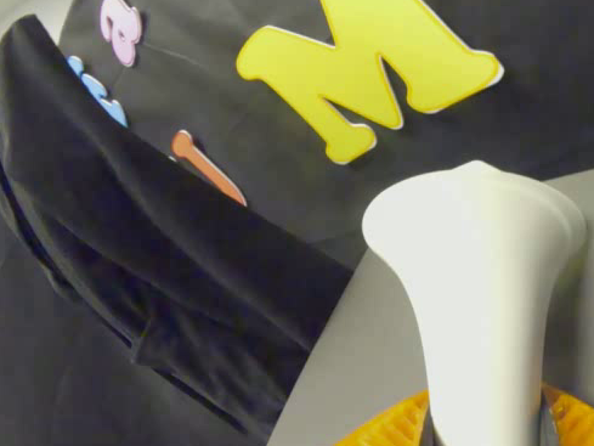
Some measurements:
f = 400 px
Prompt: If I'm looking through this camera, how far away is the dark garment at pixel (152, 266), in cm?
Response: About 28.6 centimeters from the camera.

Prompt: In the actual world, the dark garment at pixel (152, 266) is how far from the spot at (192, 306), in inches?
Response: About 1.8 inches, straight-line.

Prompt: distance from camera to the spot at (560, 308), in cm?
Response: That's 16.2 centimeters.

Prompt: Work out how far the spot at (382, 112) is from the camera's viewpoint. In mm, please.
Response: Depth: 533 millimeters.

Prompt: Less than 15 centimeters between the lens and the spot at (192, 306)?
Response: No.

